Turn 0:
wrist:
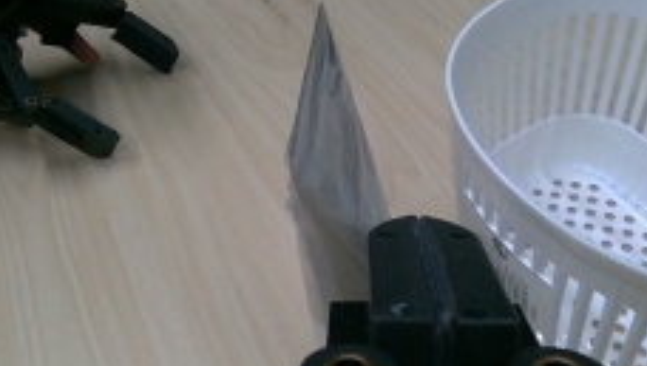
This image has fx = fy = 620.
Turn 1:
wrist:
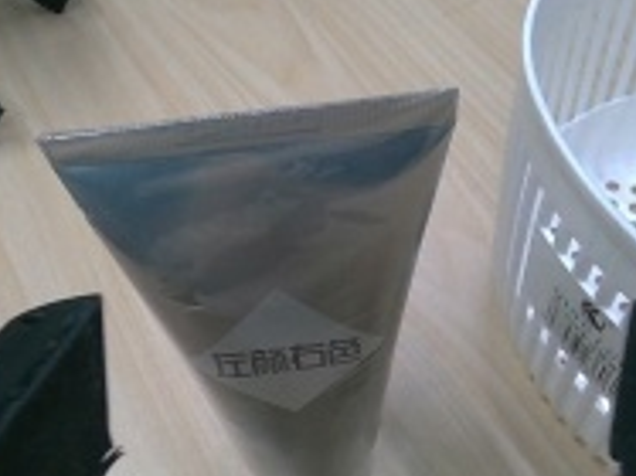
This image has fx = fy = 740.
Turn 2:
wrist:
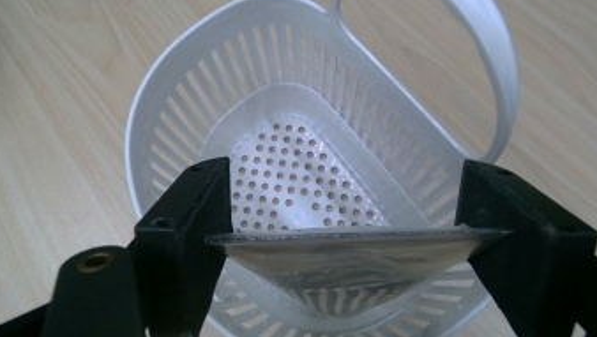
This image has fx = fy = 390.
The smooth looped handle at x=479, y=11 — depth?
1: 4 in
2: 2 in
1
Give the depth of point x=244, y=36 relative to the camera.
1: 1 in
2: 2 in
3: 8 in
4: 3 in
3
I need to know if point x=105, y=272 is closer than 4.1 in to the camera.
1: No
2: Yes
2
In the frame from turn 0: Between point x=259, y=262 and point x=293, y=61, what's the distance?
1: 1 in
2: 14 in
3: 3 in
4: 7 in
4
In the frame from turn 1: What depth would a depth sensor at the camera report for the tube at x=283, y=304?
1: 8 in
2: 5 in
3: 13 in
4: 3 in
2
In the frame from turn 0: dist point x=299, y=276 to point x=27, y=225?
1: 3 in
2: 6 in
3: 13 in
2
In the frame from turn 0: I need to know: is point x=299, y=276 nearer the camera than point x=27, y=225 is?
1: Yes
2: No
1
